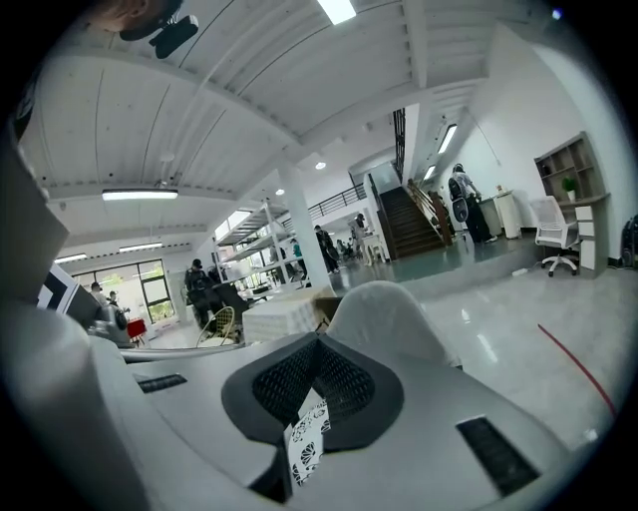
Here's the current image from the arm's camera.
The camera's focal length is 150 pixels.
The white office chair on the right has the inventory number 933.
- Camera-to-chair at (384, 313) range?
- 0.46 m
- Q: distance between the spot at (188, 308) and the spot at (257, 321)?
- 2.08 m
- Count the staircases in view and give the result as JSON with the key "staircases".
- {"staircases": 1}
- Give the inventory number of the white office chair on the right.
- The white office chair's inventory number is 933.
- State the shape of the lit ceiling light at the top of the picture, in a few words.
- A long rectangle
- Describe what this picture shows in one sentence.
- A fisheye view over a gripper shows a bright, white-walled indoor space with people at work, tables, chairs, a staircase and an upper level with railings.
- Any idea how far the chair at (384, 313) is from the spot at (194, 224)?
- 4.90 m
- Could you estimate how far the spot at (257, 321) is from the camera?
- 1.05 m
